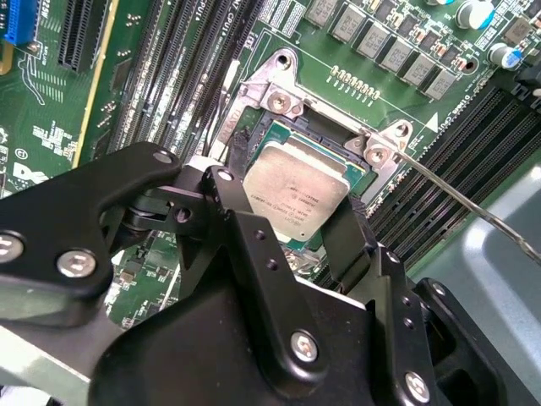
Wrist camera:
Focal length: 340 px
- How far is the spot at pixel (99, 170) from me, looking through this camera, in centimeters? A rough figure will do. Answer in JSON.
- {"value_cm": 9}
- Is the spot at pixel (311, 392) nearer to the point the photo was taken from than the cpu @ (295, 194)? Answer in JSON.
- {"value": true}
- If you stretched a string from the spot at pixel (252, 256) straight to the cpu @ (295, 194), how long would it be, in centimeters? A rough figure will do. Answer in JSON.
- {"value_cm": 7}
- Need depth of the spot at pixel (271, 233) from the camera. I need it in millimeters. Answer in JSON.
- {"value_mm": 88}
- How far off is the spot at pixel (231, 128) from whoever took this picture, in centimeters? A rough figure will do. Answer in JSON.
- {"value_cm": 14}
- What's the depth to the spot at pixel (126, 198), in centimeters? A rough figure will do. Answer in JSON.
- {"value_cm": 9}
